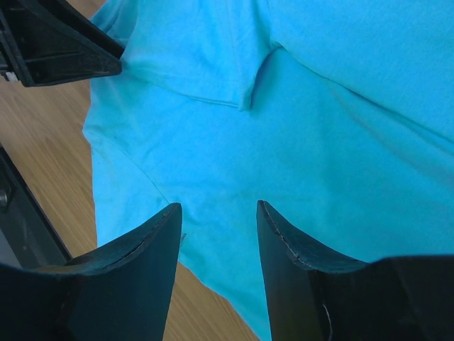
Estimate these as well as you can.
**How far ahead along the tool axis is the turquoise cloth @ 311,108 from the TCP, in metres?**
0.097m

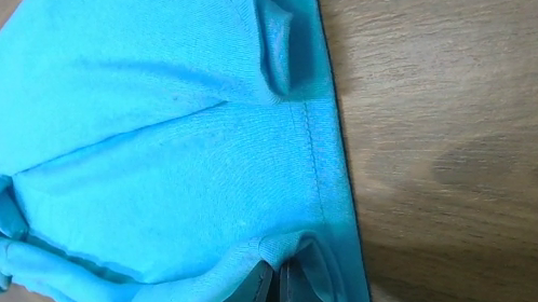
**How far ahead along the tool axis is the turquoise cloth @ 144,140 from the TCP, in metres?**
0.083m

